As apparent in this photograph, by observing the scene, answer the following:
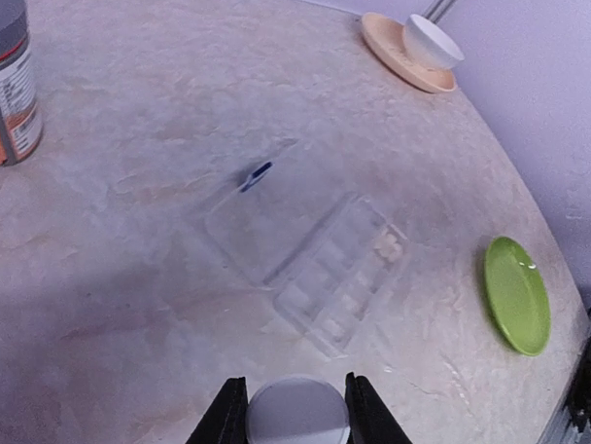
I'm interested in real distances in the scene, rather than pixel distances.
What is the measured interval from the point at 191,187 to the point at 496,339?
13.03 inches

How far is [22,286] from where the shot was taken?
0.155 m

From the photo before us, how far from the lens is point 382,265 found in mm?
283

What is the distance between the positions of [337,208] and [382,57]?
310 millimetres

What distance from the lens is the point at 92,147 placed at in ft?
0.710

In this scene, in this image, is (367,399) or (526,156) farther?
(526,156)

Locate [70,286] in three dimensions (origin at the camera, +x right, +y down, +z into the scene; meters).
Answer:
(-0.132, 0.038, 0.170)

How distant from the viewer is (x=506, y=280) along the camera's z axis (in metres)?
0.351

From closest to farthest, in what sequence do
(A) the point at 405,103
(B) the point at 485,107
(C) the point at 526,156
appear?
1. (A) the point at 405,103
2. (C) the point at 526,156
3. (B) the point at 485,107

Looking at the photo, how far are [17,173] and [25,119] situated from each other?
4.2 cm

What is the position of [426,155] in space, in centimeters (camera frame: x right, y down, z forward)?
(16.4, -8.3, 40.5)

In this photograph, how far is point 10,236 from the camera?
16.2 centimetres

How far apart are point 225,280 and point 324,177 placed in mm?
135

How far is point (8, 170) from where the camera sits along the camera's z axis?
0.580ft

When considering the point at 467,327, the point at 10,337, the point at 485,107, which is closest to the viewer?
the point at 10,337

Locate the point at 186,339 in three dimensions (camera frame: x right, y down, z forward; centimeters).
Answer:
(-6.4, 6.9, 18.8)

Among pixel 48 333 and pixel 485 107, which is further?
pixel 485 107

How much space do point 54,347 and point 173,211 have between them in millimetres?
118

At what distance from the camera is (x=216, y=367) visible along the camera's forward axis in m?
0.188

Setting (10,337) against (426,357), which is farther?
(426,357)

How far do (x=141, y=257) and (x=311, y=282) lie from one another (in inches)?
4.67

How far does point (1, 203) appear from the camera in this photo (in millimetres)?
167

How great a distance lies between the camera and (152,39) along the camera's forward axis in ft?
0.970
